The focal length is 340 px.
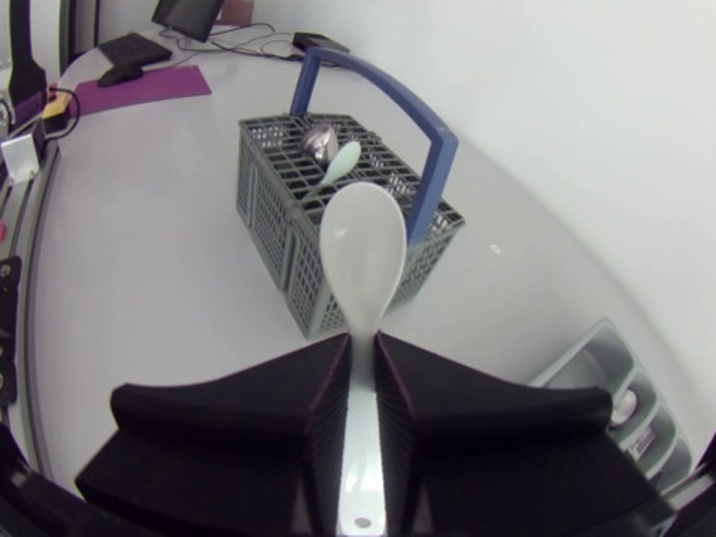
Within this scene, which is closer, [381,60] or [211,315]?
[211,315]

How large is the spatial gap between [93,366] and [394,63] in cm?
106.5

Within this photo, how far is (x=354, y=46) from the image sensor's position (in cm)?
104.2

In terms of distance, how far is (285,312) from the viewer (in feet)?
1.084

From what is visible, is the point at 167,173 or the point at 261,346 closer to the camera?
the point at 261,346

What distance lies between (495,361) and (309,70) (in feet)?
1.254

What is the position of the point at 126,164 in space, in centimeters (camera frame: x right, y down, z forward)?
(-35.2, -15.1, 40.8)

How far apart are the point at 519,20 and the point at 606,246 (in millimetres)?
548

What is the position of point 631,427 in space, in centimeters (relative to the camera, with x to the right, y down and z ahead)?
(33.9, 20.6, 28.6)

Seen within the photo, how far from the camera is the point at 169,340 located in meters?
0.273

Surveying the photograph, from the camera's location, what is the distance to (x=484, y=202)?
1.946ft

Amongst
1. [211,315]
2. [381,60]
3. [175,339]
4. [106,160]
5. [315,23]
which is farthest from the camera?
[315,23]

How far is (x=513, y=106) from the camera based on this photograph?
25.93 inches

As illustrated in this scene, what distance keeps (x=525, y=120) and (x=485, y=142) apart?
128 millimetres

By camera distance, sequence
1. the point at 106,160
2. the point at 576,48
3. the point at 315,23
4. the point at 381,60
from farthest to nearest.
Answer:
the point at 315,23 → the point at 381,60 → the point at 576,48 → the point at 106,160

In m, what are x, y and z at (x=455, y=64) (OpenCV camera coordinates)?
(0.255, -0.533, 0.749)

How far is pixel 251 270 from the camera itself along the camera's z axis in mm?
353

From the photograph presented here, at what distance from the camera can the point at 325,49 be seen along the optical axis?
10.84 inches

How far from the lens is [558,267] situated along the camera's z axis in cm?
52.2

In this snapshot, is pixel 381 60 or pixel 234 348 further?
pixel 381 60

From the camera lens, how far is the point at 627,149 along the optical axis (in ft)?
1.558

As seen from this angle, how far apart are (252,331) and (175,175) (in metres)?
0.275

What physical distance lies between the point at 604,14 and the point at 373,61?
2.522 ft
